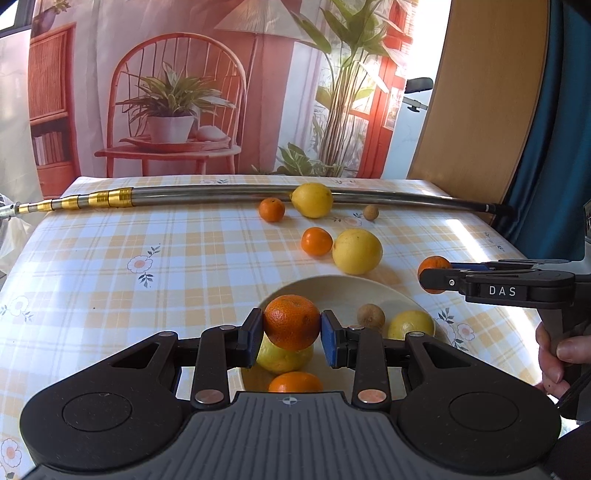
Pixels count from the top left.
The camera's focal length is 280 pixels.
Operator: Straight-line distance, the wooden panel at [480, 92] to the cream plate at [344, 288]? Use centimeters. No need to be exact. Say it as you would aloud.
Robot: Seventy-two centimetres.
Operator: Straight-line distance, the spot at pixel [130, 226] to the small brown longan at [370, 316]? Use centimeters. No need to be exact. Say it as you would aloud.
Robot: Thirty-three centimetres.
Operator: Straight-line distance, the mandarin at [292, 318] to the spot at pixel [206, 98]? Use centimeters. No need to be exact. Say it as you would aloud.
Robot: Seventy-five centimetres.
